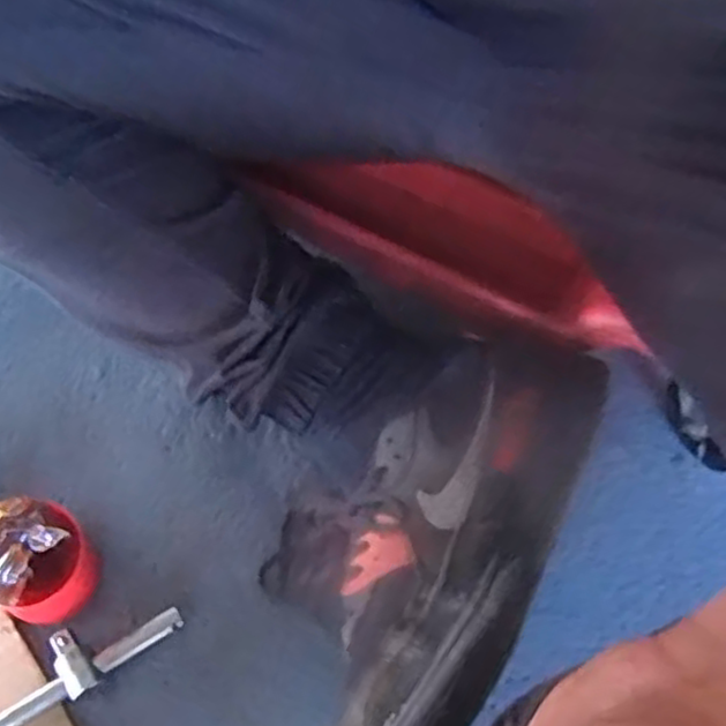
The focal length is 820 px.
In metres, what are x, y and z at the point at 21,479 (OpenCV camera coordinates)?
(-0.225, 0.077, 0.502)

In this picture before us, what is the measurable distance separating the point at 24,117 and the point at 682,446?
0.442 meters

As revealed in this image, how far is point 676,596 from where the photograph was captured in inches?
19.67

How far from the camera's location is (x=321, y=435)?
1.592 feet

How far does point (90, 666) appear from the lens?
17.29 inches

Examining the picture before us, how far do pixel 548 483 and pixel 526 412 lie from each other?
39 millimetres

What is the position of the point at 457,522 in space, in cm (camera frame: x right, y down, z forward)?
(4.6, 8.4, 42.6)

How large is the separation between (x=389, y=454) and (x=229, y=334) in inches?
4.44

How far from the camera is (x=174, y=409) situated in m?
0.539

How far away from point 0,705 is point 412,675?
245 mm

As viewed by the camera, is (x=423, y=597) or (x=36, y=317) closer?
(x=423, y=597)

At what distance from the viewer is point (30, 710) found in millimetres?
424

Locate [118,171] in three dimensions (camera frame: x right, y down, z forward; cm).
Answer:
(-13.6, -10.2, 44.5)

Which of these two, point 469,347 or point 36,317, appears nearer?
point 469,347

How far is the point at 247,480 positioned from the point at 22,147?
23.7cm

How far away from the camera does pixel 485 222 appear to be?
55.5 centimetres

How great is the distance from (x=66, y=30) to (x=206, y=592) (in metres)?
0.316

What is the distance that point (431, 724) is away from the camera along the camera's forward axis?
36.3 centimetres

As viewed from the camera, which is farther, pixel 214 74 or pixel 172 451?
pixel 172 451

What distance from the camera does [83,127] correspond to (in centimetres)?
43.9

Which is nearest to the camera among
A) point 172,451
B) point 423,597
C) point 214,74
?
point 423,597

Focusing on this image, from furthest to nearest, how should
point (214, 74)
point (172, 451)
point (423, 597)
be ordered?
1. point (172, 451)
2. point (214, 74)
3. point (423, 597)

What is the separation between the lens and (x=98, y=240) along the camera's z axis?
0.438m
